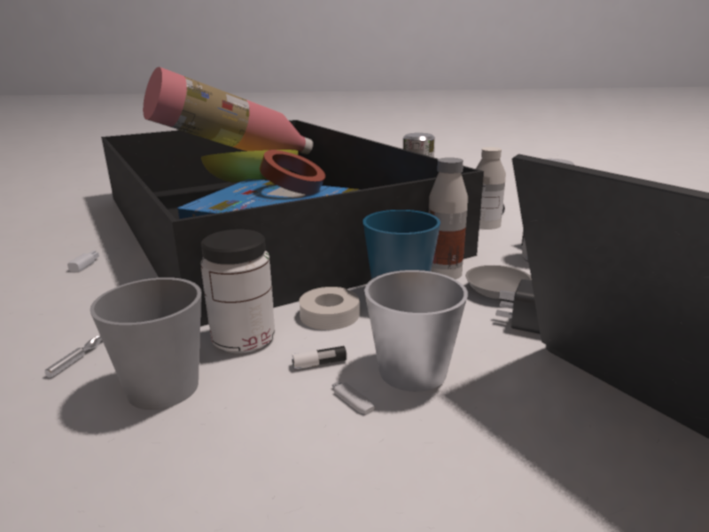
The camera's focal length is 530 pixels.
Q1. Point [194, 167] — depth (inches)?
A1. about 43.3 inches

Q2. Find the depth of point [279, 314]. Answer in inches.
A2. about 23.5 inches

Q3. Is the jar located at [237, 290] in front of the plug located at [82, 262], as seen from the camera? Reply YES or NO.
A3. YES

